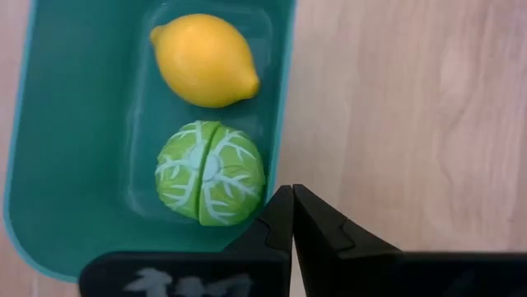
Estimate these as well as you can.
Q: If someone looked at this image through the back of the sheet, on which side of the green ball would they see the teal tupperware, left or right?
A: right
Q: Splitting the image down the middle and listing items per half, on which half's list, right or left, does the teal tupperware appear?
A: left
